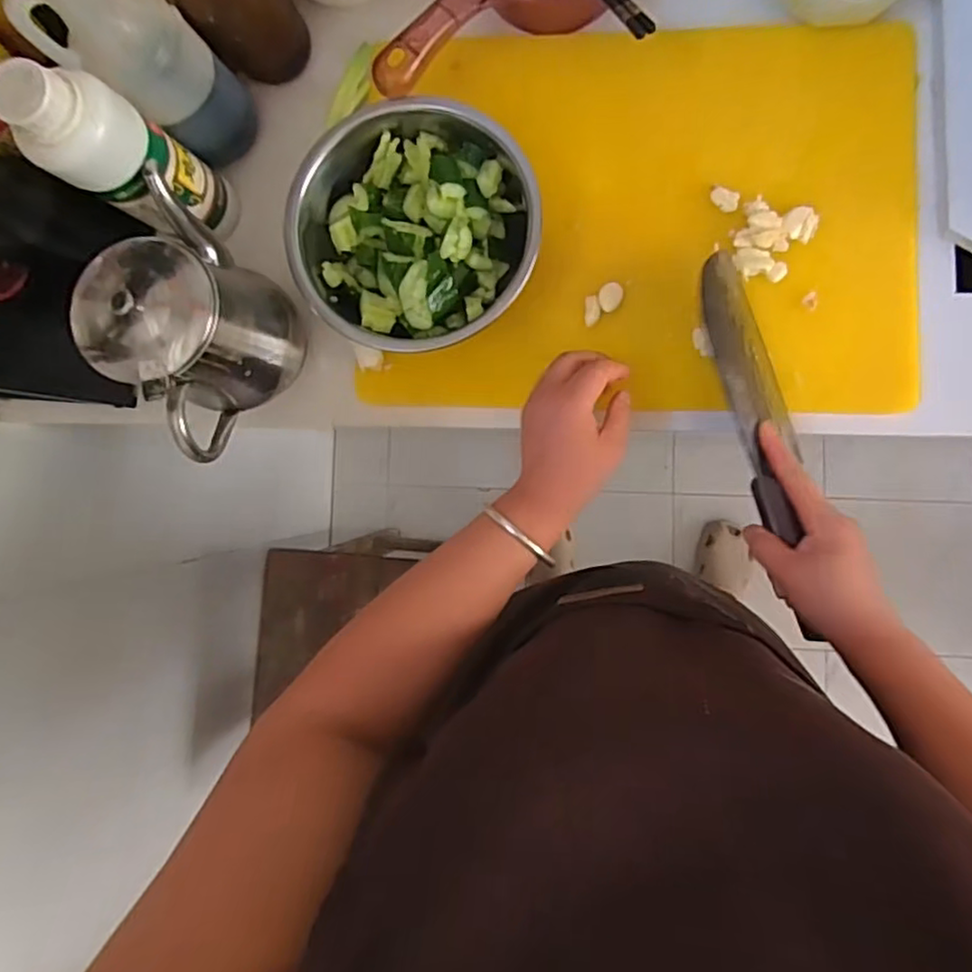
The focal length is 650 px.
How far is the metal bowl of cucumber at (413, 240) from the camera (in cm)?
53.5
